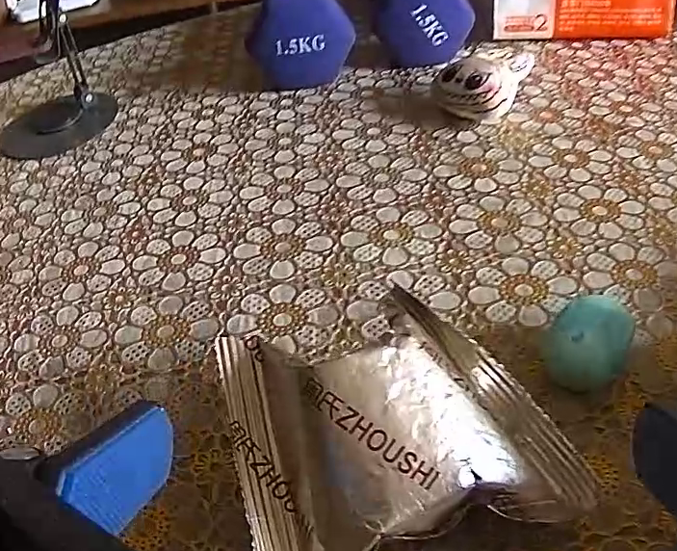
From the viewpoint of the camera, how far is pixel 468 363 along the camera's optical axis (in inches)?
8.15

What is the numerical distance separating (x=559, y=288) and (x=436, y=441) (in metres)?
0.117

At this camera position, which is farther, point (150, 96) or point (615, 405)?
point (150, 96)

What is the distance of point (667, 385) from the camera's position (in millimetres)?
239

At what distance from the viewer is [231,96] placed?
436 mm

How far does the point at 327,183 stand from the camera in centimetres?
35.6

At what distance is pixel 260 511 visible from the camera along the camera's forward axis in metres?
0.193

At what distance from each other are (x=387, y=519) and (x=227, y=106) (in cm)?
30.5

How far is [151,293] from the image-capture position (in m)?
0.307

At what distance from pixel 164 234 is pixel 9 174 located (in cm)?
13.7

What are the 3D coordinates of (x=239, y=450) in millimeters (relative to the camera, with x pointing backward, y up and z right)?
(-204, -50, -29)

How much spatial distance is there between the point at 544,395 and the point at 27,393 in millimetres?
199

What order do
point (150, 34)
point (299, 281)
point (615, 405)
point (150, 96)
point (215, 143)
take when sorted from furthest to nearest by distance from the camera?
point (150, 34) → point (150, 96) → point (215, 143) → point (299, 281) → point (615, 405)

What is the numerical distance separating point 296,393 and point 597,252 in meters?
0.160

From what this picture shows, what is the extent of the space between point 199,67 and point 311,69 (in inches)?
3.85

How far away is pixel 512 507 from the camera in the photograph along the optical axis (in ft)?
0.635

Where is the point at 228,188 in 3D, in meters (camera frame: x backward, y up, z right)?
(-0.363, 0.044, -0.056)

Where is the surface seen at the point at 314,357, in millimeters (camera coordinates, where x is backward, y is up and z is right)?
(-271, -31, -9)

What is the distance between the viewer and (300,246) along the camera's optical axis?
320mm

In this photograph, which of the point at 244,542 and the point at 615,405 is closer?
the point at 244,542

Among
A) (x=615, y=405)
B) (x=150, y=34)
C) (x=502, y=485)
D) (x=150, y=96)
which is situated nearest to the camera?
(x=502, y=485)

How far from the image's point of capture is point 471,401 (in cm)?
20.0

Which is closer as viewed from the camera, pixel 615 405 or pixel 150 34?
pixel 615 405
